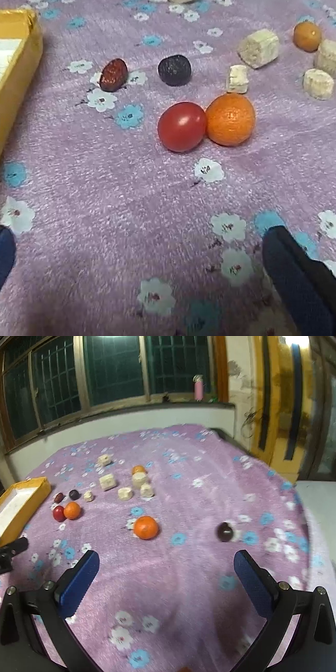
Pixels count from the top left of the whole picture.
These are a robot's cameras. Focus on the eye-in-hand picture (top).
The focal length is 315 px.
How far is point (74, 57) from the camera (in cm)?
27.2
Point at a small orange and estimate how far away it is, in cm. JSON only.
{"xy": [307, 36], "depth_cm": 26.7}
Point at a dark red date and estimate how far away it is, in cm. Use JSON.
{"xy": [112, 73], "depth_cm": 23.3}
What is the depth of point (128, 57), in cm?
26.4
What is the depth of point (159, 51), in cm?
26.9
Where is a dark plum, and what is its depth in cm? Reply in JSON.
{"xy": [174, 69], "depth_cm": 23.1}
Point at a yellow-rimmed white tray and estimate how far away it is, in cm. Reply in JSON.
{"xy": [28, 51], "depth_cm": 23.0}
